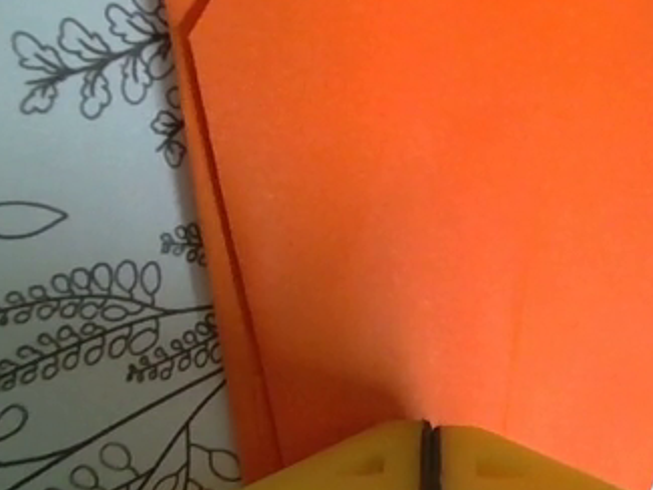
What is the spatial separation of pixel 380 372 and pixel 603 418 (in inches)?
1.68

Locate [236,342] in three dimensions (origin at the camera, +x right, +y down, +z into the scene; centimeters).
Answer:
(-0.9, 1.0, 8.3)

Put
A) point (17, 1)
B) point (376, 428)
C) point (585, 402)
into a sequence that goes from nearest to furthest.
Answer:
1. point (17, 1)
2. point (376, 428)
3. point (585, 402)

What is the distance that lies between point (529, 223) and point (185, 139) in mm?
47

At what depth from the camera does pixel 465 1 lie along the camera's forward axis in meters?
0.090

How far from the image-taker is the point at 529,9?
0.095m

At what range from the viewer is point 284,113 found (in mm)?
81

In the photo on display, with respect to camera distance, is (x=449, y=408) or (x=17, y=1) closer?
(x=17, y=1)

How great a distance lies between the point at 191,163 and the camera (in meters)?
0.079

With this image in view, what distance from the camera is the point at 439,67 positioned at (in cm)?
8.9

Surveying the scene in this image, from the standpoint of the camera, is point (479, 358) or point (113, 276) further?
point (479, 358)

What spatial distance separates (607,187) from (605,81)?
0.015 m

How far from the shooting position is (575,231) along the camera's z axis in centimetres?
10.5

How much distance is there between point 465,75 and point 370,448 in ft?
0.144

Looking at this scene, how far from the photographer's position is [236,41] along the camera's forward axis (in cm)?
7.7

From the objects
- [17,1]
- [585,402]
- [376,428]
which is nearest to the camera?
[17,1]

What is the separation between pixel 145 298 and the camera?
0.258 ft

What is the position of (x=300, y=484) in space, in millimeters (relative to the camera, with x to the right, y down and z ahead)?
(-2, 23, 79)

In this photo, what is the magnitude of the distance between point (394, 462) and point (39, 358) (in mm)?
36

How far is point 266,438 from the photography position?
0.087 m

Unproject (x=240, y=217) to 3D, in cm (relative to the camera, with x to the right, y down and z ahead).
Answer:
(-0.9, -0.3, 8.1)

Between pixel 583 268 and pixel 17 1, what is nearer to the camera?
pixel 17 1

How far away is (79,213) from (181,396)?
0.83 inches
